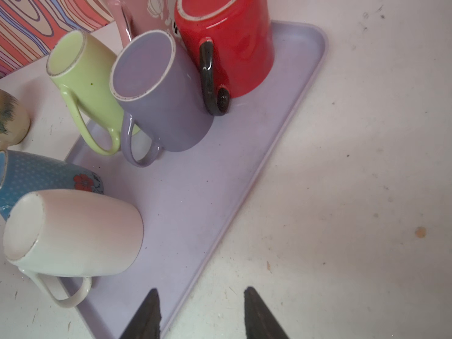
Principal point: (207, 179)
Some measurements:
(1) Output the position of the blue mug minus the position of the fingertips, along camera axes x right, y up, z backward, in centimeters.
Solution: (-17.8, 5.9, -10.6)
